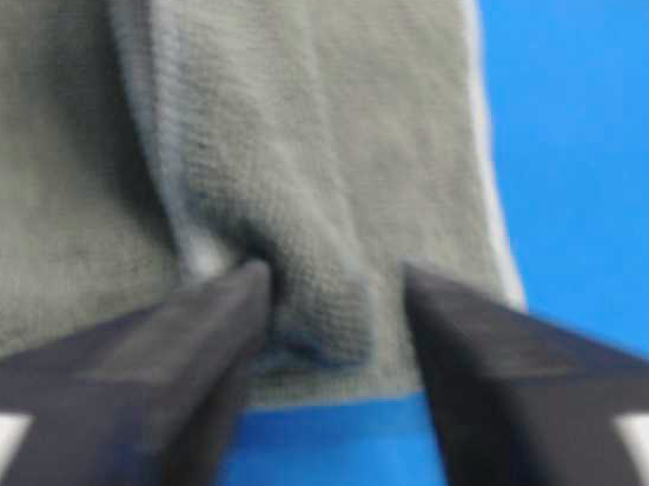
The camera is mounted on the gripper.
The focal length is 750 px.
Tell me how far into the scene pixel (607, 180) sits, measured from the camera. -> roughly 23 cm
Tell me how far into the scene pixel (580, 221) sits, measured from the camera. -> roughly 22 cm
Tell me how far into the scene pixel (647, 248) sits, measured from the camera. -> roughly 23 cm
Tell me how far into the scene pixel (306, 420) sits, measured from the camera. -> roughly 20 cm
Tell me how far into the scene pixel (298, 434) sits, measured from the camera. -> roughly 20 cm
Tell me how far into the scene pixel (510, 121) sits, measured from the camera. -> roughly 23 cm
